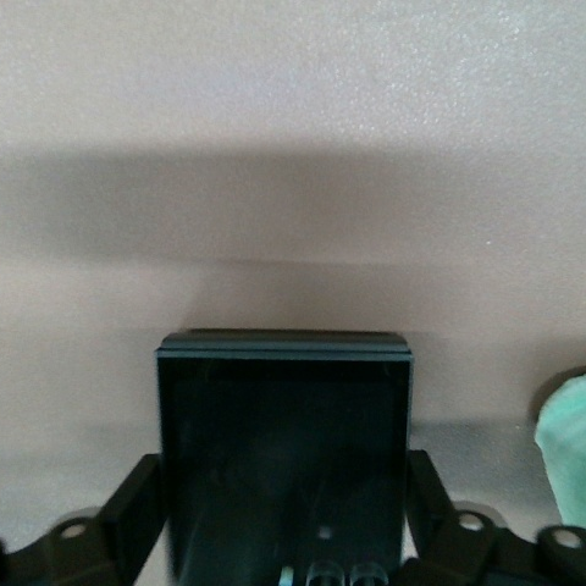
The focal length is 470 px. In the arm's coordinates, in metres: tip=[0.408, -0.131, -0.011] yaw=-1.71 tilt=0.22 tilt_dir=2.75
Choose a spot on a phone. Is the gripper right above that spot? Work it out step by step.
Phone: pixel (285, 446)
Going straight down, the gripper lands at: (285, 466)
Error right in the picture: about 0.003 m
Error up in the picture: about 0.024 m
Picture right, in the arm's axes = (cos(yaw), sin(yaw)) = (cos(-1.71), sin(-1.71)) = (-0.139, -0.990)
Picture up, in the arm's axes = (-sin(yaw), cos(yaw)) = (0.990, -0.139)
Move = error right * picture right + error up * picture up = 0.003 * (-0.139, -0.990) + 0.024 * (0.990, -0.139) = (0.023, -0.006) m
New position = tip + move = (0.408, -0.131) + (0.023, -0.006) = (0.431, -0.137) m
Distance to move = sqrt(0.023^2 + (-0.006)^2) = 0.024 m
Lined up (within 0.02 m)? 0.024 >= 0.02, so no
